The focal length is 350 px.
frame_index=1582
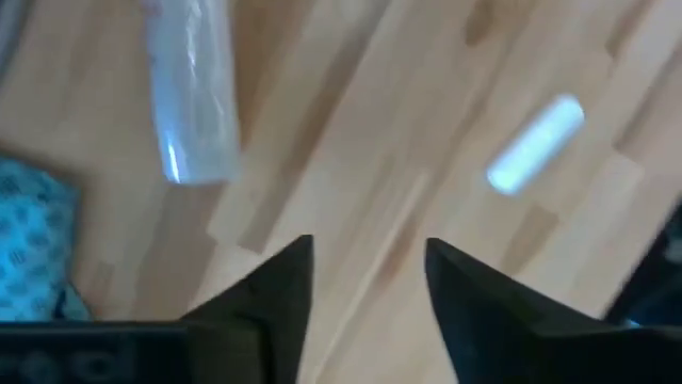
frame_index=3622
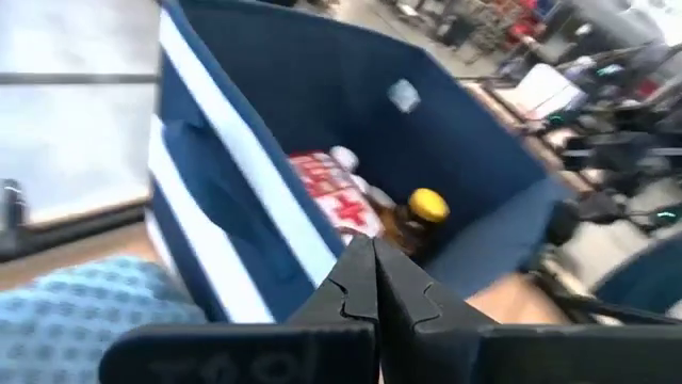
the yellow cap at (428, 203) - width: 5.8 centimetres.
